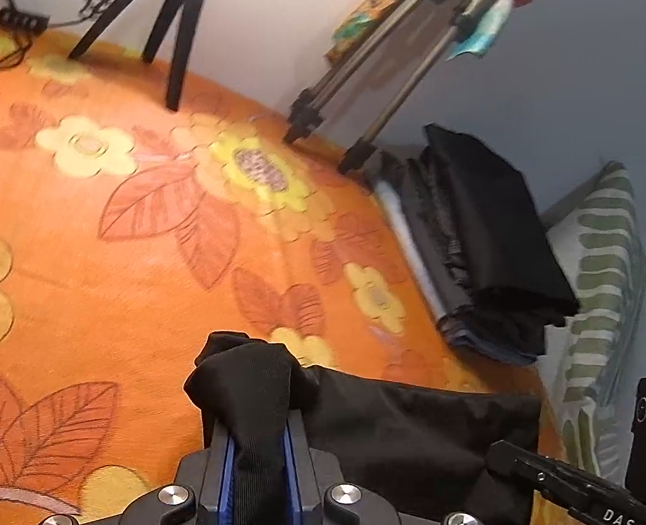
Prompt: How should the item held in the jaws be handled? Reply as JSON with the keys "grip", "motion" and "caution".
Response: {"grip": "firm but gentle, holding the bunched fabric", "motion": "lift and move slowly, then lay it flat", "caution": "avoid snagging or creasing the cloth"}

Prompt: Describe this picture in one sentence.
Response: A gripper holds dark fabric above an orange floral cover, with a stack of folded dark clothes, a green and white striped item and some stand legs further back.

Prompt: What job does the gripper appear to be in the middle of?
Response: It seems to be folding or handling a piece of clothing, with a folded pile nearby.

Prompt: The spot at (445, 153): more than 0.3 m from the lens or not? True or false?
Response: True.

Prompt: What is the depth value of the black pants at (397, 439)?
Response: 0.16 m.

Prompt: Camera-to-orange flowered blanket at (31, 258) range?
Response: 0.14 m.

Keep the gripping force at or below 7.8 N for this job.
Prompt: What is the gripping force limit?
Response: 7.8 N

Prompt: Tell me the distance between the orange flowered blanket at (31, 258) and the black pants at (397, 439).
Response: 0.19 m.

